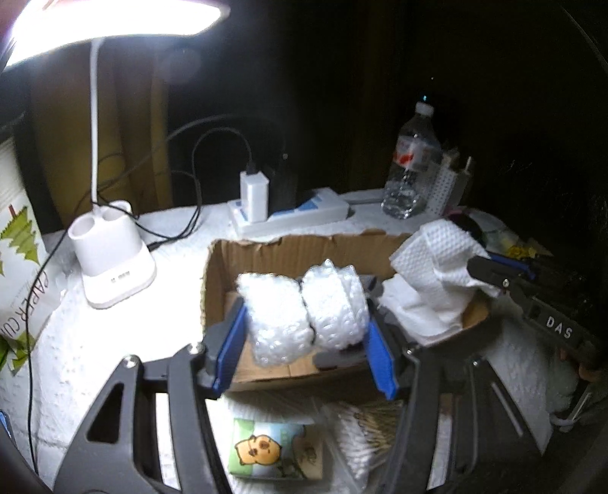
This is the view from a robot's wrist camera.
* **sensor-to-bubble wrap at (301, 310) distance:** 10 centimetres
* **the bubble wrap at (301, 310) → the box at (265, 247) length:** 12 centimetres
* **the spot at (462, 350) distance from viewpoint:** 21 centimetres
